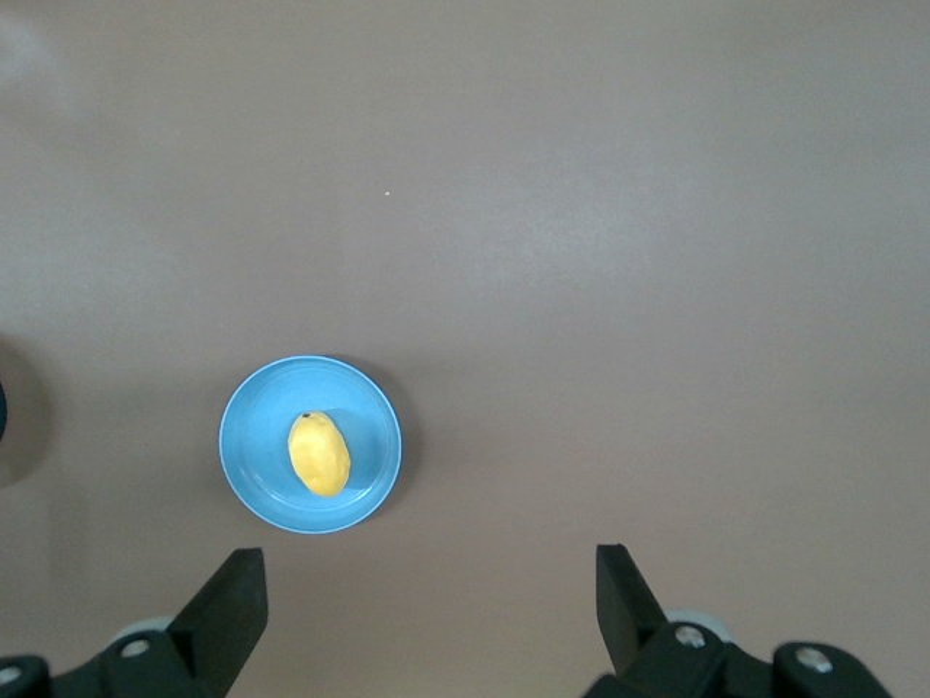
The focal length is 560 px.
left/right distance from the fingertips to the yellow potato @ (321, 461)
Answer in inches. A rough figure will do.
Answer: 5 inches left
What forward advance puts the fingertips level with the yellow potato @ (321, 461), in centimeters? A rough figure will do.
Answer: 40 centimeters
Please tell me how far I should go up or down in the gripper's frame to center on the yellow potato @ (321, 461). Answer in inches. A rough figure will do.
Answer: 4 inches down
